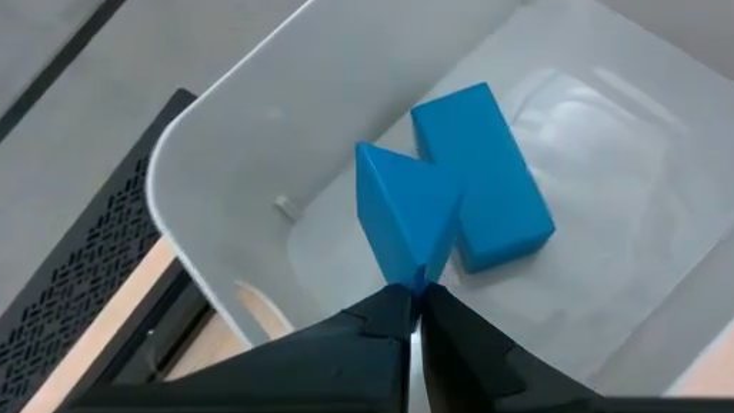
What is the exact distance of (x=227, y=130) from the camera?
0.444 feet

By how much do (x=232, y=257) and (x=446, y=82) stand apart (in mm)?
124

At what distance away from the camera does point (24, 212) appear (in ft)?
4.29

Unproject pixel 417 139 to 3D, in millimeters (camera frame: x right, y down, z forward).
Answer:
(19, -25, 175)

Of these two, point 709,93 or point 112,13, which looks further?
point 112,13

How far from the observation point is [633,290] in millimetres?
163

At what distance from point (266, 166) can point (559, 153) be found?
11.5 centimetres

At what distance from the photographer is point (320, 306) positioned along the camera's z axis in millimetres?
178

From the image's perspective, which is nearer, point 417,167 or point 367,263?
point 417,167

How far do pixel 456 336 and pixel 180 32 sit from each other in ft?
5.04

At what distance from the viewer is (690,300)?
0.14 meters

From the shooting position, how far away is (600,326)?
6.36 inches

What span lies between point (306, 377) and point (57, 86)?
1721mm

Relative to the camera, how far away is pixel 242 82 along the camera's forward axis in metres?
0.13

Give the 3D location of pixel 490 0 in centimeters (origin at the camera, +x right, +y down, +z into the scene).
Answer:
(5.0, -8.3, 19.1)

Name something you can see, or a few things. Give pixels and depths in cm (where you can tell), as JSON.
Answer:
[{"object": "white bin", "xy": [266, 152], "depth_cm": 15.3}, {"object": "blue wedge block", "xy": [400, 212], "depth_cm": 10.1}, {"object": "clear bin", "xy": [217, 166]}]

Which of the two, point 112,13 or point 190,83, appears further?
point 112,13

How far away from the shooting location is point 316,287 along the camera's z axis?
0.18 m
